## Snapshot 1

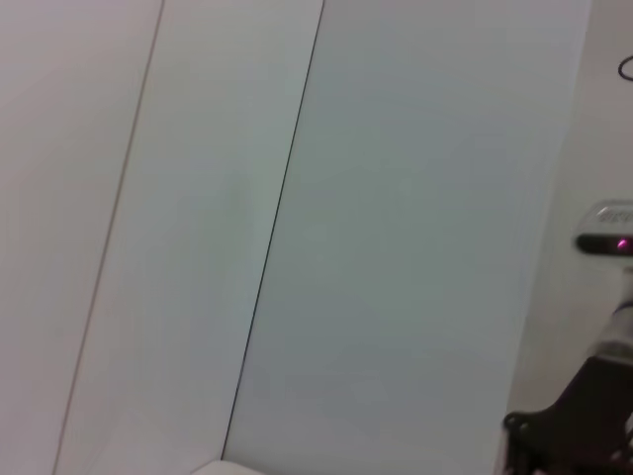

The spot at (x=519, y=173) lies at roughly 87.1 centimetres from the camera.
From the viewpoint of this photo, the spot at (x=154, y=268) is 61.0 centimetres away.
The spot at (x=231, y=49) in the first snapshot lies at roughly 67.4 centimetres from the camera.
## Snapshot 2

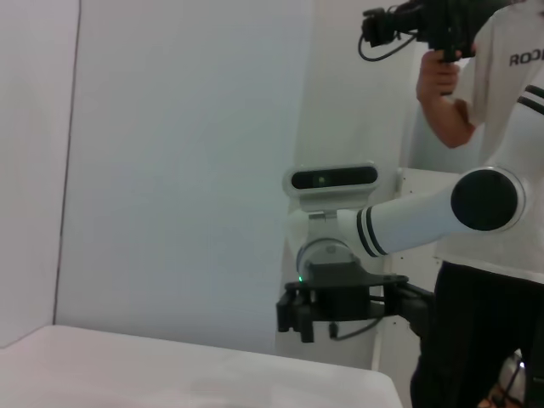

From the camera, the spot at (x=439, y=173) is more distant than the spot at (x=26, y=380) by 110.1 centimetres.
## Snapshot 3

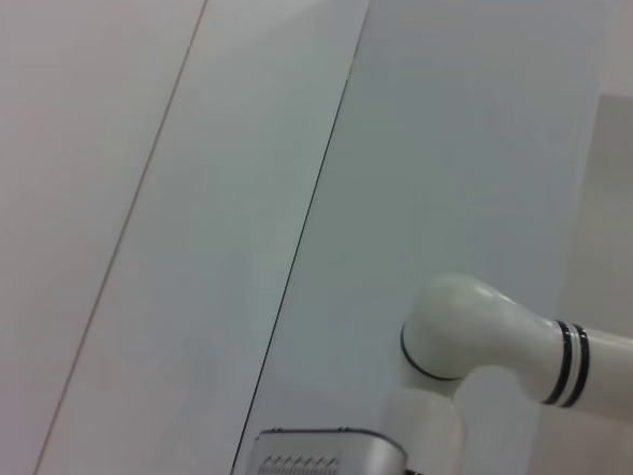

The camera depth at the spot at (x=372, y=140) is 103.6 centimetres.
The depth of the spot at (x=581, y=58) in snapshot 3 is 102.3 centimetres.
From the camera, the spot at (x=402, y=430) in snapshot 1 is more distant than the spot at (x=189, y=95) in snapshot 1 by 25.8 centimetres.
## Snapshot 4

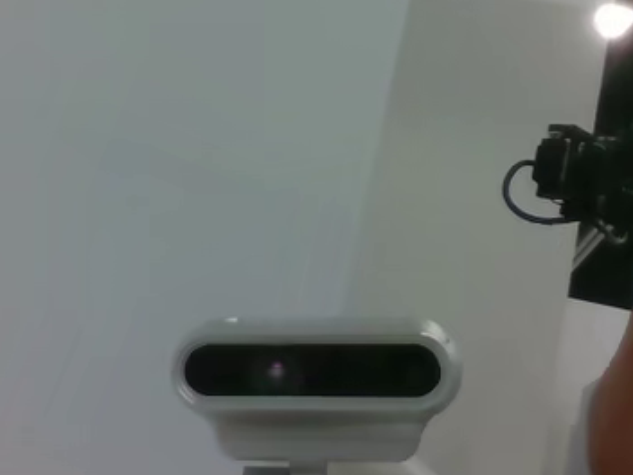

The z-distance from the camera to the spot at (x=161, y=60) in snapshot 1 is 54.9 centimetres.
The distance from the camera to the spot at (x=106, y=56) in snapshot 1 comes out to 47.8 centimetres.
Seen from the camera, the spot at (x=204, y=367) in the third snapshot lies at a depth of 80.6 centimetres.
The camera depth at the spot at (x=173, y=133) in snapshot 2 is 89.4 centimetres.
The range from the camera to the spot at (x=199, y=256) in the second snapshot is 91.2 centimetres.
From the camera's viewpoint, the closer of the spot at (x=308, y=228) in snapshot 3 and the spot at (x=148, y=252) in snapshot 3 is the spot at (x=148, y=252) in snapshot 3.
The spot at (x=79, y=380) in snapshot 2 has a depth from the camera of 69.3 centimetres.
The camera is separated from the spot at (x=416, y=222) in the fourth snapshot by 202.0 centimetres.
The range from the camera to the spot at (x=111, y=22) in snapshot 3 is 56.4 centimetres.
